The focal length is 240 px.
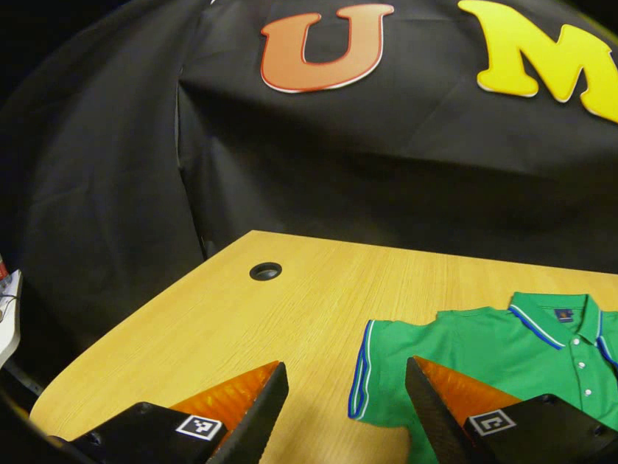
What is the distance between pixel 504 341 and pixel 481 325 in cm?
3.9

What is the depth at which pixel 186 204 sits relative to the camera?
668mm

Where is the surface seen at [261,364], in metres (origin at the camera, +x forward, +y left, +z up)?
(0.221, 0.059, -0.162)

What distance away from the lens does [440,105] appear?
317 mm

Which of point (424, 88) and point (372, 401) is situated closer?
point (372, 401)

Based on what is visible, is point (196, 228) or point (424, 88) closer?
point (424, 88)

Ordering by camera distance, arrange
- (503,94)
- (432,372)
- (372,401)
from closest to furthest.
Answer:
(432,372) → (372,401) → (503,94)

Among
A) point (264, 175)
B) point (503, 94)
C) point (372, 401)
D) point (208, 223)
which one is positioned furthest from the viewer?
point (208, 223)

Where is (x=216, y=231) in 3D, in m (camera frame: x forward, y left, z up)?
(0.692, 0.288, 0.004)

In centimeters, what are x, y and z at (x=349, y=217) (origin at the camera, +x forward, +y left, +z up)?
(51.1, -8.8, 3.7)

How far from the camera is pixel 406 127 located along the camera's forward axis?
36.2cm

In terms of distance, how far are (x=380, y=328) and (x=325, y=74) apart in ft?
1.691

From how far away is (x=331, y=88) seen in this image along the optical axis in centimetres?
39.1

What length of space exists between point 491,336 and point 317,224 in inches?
17.58

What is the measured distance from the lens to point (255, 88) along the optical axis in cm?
45.2

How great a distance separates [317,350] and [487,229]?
1.301ft

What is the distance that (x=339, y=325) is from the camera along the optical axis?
264 millimetres

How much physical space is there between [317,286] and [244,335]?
0.136 meters

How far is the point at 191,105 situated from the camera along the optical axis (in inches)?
21.47

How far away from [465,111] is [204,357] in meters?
0.581

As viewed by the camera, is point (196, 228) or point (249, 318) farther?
point (196, 228)

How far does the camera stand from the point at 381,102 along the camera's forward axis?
362 millimetres

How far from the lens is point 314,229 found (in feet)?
1.867
